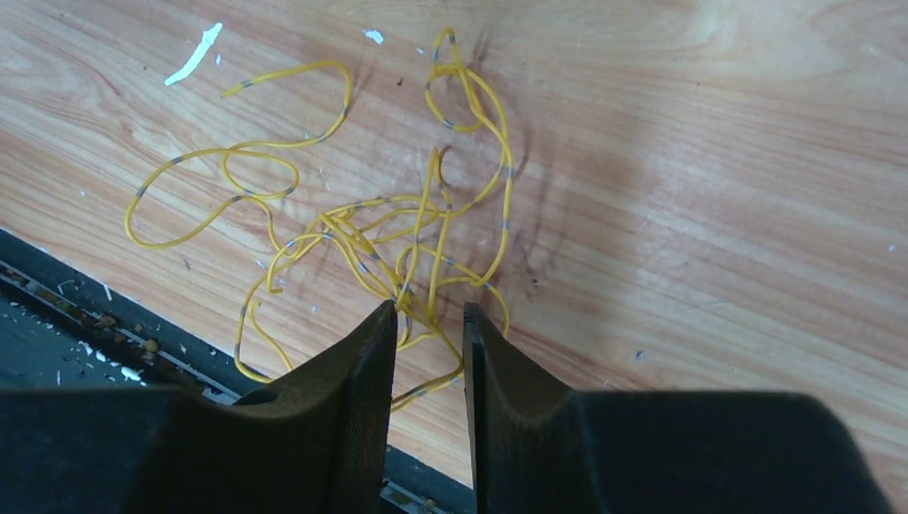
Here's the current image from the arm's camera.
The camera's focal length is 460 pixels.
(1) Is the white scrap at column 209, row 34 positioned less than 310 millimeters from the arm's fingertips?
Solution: yes
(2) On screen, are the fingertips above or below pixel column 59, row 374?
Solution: above
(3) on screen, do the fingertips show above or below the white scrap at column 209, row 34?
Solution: below
